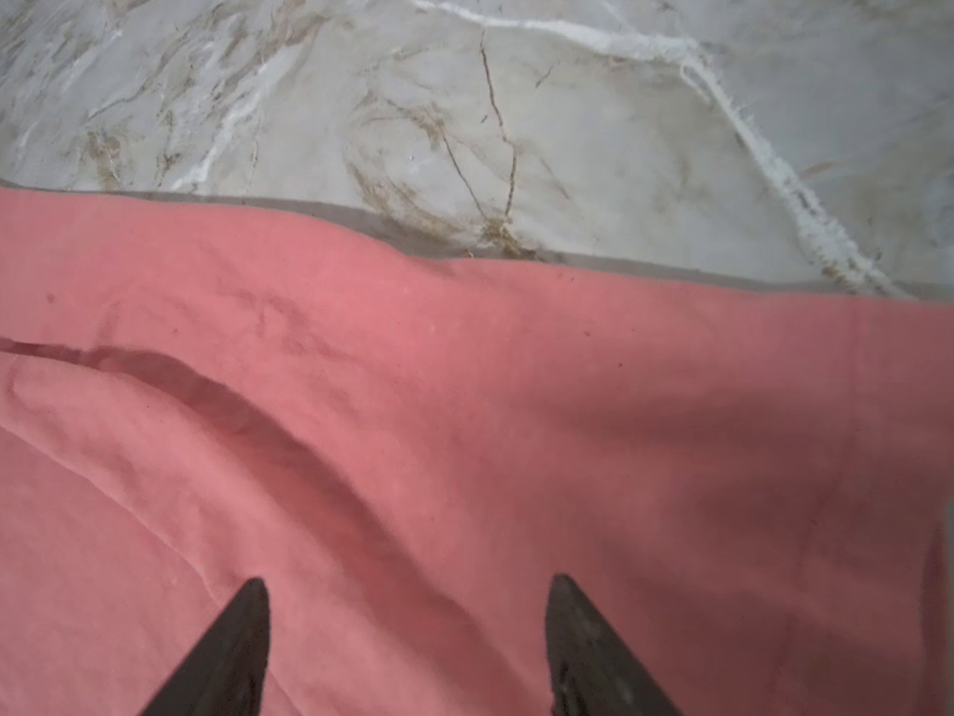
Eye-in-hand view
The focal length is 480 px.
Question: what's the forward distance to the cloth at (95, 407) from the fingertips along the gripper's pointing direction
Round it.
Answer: 12 centimeters

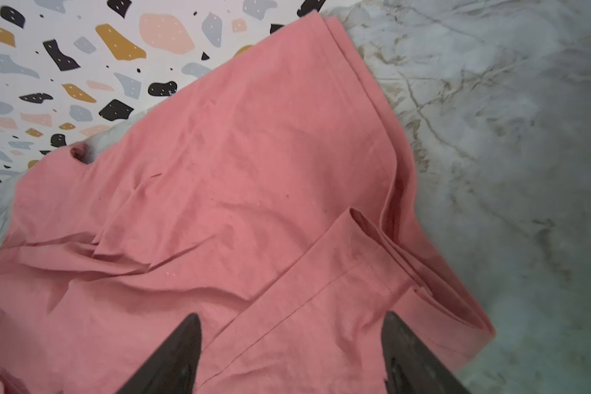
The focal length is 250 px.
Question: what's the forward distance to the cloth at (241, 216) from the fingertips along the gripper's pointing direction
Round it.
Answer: 14 centimeters

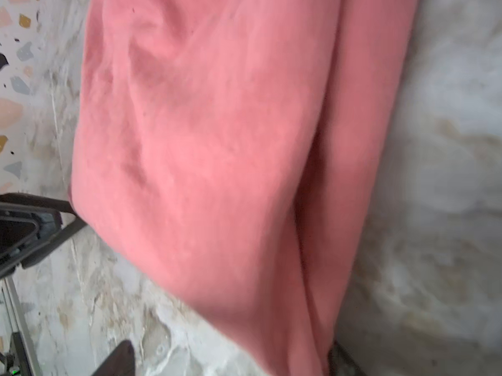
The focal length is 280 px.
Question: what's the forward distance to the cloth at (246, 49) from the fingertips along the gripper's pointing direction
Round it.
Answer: 4 centimeters

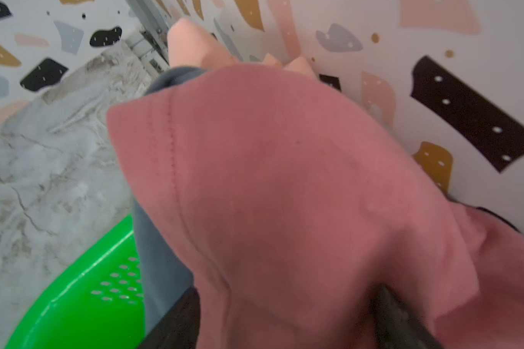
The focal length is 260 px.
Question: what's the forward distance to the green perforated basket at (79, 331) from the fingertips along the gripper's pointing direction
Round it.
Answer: 4 centimeters

